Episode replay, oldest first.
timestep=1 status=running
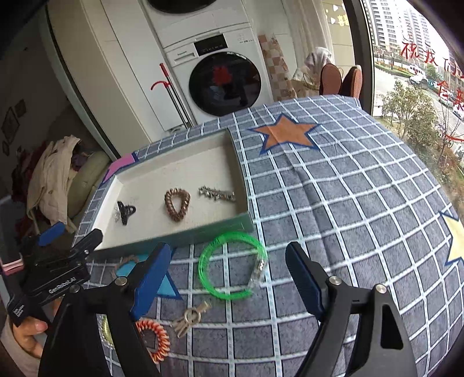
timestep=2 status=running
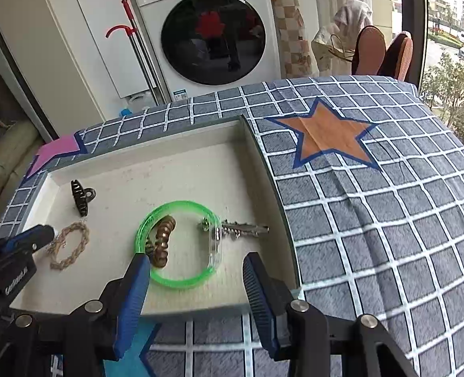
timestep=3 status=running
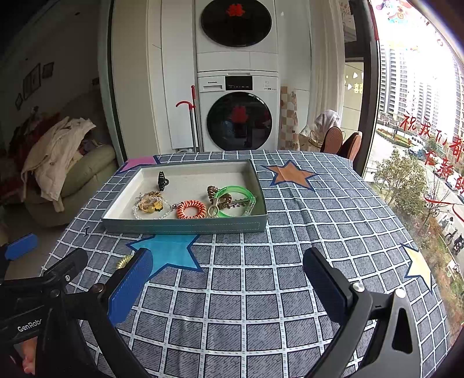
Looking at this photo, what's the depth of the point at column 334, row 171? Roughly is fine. 45 centimeters
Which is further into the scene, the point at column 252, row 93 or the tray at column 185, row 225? the point at column 252, row 93
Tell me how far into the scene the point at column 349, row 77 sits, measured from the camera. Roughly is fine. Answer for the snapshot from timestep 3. 85 centimeters
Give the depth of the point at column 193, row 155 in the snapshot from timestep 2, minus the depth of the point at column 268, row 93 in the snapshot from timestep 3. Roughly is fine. -83 centimeters
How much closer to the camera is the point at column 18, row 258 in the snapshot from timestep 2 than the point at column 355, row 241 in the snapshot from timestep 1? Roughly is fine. 3 centimeters
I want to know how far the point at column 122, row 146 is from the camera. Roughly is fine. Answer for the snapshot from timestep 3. 105 centimeters
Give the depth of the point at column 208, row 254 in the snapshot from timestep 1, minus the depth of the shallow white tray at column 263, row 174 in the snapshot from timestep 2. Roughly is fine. -3 centimeters
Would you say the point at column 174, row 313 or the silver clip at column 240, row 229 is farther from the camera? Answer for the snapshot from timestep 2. the silver clip at column 240, row 229
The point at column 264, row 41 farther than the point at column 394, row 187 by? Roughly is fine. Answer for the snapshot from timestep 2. 82 centimeters
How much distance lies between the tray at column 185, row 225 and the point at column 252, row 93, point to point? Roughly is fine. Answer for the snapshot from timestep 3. 119 centimeters
